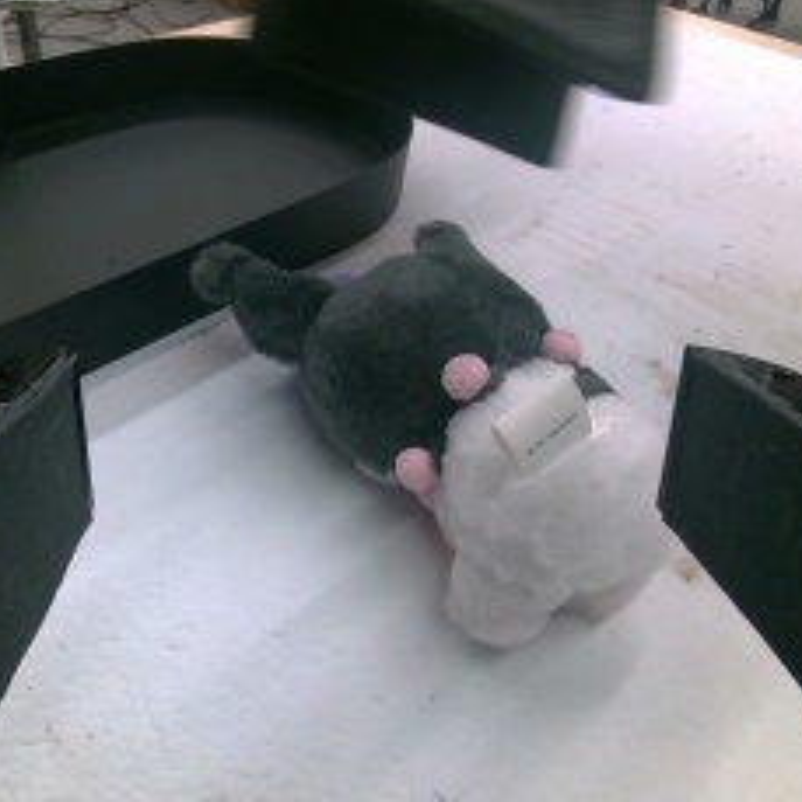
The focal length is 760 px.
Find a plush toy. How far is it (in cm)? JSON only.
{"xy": [460, 404], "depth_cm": 17.0}
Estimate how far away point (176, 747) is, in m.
0.149
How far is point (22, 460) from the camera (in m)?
0.085
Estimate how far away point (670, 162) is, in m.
0.375
